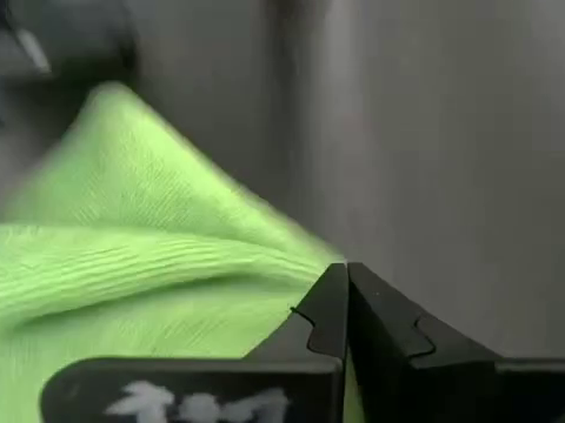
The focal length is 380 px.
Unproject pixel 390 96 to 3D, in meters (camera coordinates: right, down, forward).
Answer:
(0.050, -0.053, 0.172)

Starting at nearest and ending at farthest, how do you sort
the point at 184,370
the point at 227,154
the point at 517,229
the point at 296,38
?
the point at 184,370, the point at 517,229, the point at 227,154, the point at 296,38

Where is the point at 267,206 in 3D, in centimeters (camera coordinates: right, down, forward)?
(-0.5, -0.2, 14.6)

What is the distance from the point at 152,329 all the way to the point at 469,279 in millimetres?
107

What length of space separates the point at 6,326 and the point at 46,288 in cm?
1.9

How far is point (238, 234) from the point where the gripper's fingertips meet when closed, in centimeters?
5.0

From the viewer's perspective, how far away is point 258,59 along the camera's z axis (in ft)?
0.660

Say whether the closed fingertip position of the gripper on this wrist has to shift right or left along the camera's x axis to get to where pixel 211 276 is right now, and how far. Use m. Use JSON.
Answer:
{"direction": "left", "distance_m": 0.043}

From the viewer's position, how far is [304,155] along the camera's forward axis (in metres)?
0.158

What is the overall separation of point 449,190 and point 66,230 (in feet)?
0.483

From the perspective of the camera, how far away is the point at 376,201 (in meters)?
0.141

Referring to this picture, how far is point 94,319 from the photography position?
13.8cm

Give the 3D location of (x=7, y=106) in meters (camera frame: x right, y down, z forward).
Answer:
(-0.125, -0.048, 0.181)

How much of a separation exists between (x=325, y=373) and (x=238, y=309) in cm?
10.1

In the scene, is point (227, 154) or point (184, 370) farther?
point (227, 154)

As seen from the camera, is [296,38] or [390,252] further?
[296,38]

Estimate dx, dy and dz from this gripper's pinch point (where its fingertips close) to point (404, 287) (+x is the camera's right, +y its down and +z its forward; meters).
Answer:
(0.021, 0.005, 0.012)

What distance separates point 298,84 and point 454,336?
5.90 inches

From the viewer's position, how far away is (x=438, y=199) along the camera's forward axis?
13.7cm

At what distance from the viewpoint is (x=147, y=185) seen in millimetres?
160

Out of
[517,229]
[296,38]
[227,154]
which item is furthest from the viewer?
[296,38]

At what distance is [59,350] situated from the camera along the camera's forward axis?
0.134m

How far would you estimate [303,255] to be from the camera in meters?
0.132

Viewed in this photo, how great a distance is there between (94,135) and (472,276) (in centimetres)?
16.2

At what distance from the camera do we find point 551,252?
120mm

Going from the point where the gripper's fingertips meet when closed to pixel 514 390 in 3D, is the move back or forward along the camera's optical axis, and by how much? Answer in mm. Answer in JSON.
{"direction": "back", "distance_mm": 74}

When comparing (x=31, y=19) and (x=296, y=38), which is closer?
(x=31, y=19)
